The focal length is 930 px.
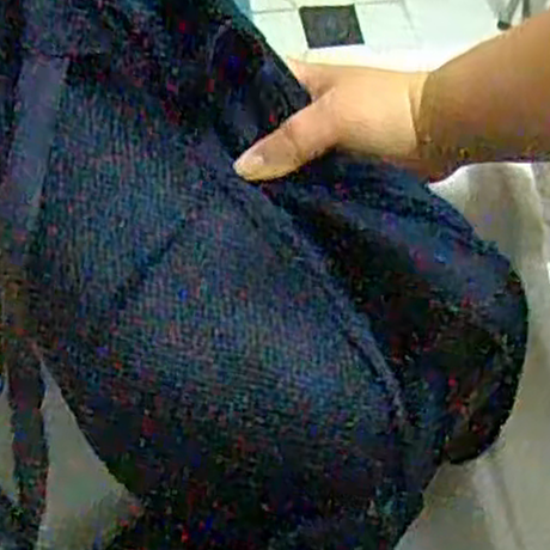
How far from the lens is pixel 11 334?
50.5 cm

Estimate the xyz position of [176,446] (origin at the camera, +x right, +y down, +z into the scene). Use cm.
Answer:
(-5.3, 9.2, 49.6)

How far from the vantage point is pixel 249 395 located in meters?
0.49

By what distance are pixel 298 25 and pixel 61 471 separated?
1354 millimetres

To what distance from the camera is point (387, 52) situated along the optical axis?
5.886 feet

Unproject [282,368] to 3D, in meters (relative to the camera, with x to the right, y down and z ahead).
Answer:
(0.003, 0.049, 0.480)

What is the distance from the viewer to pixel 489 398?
0.46 m

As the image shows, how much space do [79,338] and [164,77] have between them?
0.485 ft

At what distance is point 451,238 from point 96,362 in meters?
0.20

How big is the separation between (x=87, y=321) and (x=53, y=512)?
4.23 inches

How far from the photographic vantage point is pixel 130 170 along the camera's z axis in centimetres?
48.3

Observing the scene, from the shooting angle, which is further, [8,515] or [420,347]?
[8,515]

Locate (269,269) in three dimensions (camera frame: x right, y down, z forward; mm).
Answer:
(-3, -2, 475)

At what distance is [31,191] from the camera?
489 mm

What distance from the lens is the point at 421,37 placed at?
5.939ft

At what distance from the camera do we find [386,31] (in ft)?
5.89

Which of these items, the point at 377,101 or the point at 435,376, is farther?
the point at 377,101

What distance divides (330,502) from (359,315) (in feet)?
0.32

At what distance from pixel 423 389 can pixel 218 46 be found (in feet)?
0.67

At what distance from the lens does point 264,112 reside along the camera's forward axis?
1.631 ft

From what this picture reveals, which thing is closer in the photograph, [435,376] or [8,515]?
[435,376]
